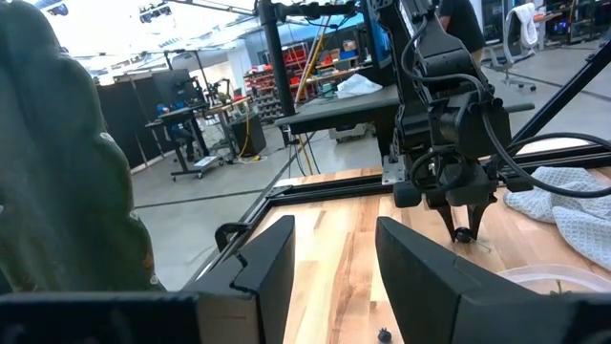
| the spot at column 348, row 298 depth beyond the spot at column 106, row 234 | 16.1 inches. |
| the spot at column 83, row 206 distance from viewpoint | 5.9 inches. |
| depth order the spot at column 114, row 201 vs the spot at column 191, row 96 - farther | The spot at column 191, row 96. |
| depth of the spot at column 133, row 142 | 205.7 inches. |
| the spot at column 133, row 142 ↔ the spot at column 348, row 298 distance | 221.3 inches. |
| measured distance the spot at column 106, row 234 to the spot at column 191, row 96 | 213.8 inches. |
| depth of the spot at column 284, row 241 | 3.3 inches. |
